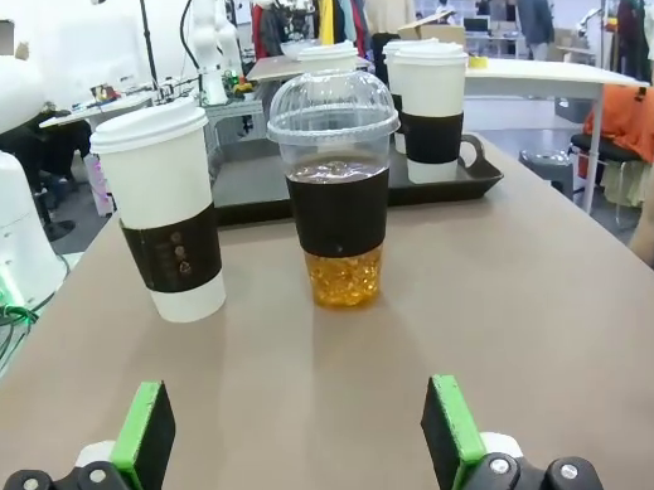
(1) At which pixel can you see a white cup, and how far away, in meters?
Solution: (x=166, y=210), 0.31 meters
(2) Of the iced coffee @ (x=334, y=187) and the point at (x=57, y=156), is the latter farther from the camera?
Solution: Yes.
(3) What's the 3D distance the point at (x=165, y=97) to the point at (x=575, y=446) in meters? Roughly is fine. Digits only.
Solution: 2.61
